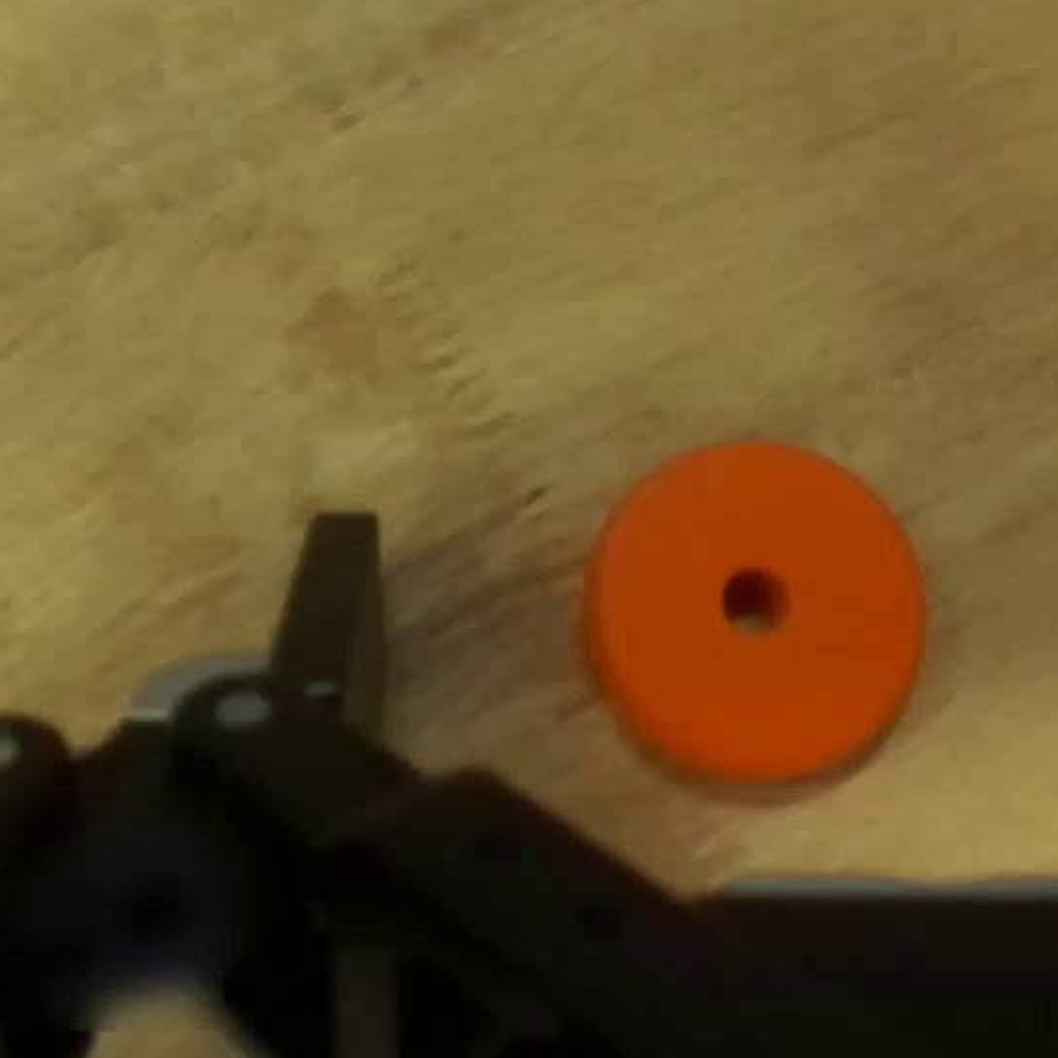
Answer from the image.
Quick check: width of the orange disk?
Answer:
3.7 centimetres, roughly.
